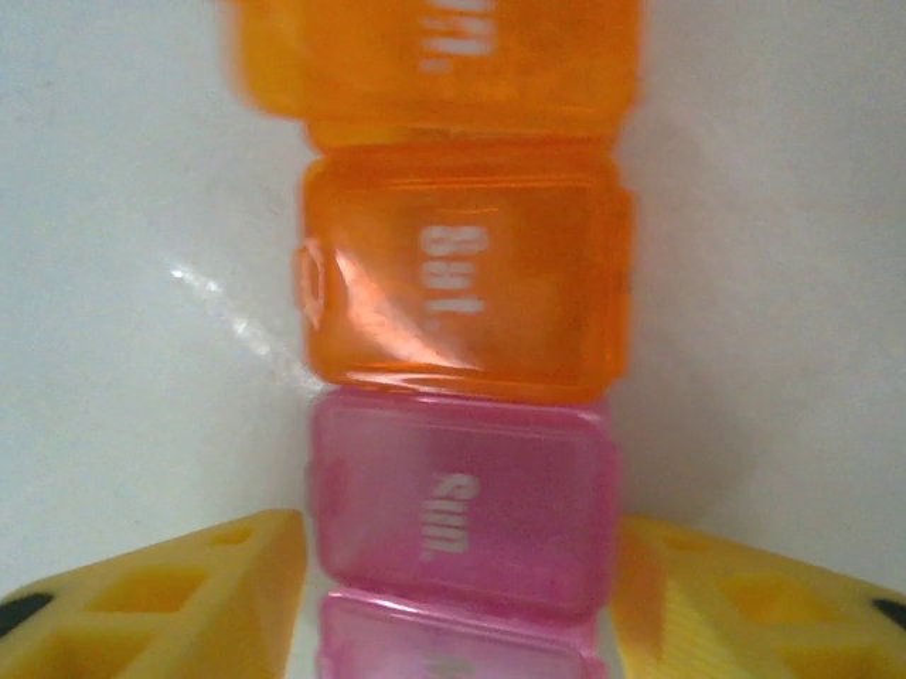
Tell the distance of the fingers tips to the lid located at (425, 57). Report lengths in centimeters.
7.3 centimeters
